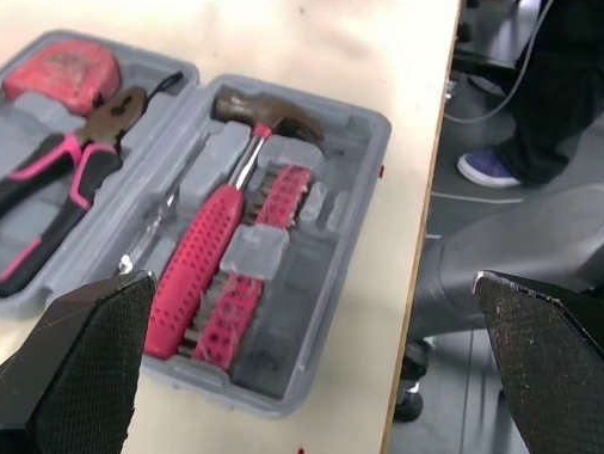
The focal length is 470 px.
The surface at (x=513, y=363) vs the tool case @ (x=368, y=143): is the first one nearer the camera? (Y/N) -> Y
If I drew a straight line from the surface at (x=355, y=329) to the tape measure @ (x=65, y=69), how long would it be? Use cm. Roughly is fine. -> 24
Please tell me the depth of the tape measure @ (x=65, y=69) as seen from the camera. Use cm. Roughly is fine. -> 30
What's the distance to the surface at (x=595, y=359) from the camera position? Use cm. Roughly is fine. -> 7
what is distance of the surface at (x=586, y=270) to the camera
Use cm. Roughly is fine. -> 37
